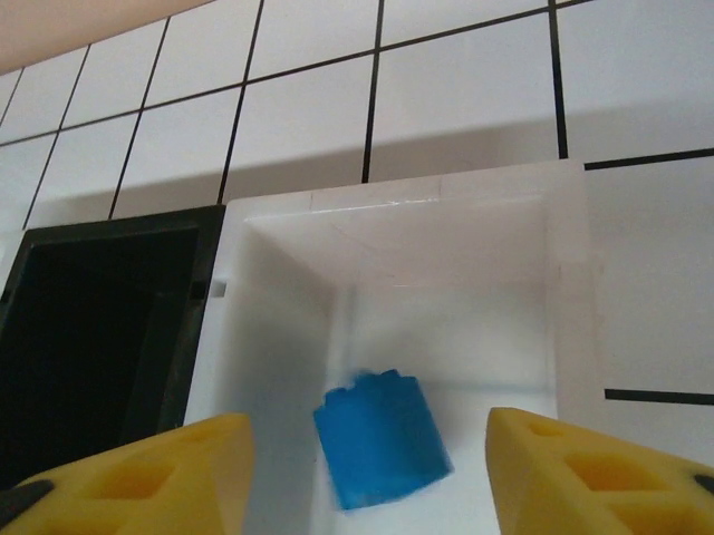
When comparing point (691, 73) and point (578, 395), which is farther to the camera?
point (691, 73)

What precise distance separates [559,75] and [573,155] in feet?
0.157

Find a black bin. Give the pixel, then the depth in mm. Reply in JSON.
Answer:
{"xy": [100, 323], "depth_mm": 233}

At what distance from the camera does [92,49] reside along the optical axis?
1.351ft

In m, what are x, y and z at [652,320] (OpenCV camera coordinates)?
(0.114, 0.019, 0.169)

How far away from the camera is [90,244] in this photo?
0.641 feet

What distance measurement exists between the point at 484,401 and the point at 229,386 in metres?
0.102

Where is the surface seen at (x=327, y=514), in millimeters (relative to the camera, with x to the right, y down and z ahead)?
(-13, 104, 188)

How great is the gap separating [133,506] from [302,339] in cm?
13.3

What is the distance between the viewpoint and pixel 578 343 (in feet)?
0.351

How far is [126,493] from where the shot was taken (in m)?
0.071

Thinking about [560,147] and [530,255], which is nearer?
[530,255]

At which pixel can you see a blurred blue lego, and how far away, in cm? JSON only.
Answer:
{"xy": [383, 440], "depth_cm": 15.3}

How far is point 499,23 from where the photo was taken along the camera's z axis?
243mm

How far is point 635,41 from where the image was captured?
210 millimetres

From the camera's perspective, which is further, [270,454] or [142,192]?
[142,192]

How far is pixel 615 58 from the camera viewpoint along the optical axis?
0.211 meters

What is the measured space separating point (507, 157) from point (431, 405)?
0.123 metres

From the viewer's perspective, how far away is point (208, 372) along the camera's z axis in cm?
14.3
